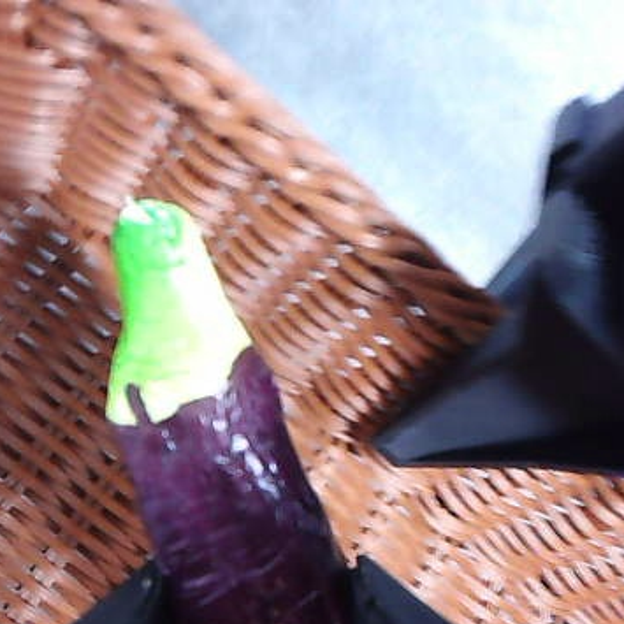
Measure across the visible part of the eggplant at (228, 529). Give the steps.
Actual size ≈ 2.6 cm
Endpoints: (155, 549), (320, 506)
Apparent size = √((320 - 155)² + (549 - 506)²) = 171 px
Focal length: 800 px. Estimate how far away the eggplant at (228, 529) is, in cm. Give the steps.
Depth = focal length × actual size / apparent size = 800 × 2.6 / 171 = 12.2 cm
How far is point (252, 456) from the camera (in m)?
0.12
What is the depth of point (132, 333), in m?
0.12
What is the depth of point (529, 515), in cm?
22.4
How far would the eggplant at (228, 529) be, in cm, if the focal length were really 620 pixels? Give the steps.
Depth = focal length × actual size / apparent size = 620 × 2.6 / 171 = 9.4 cm
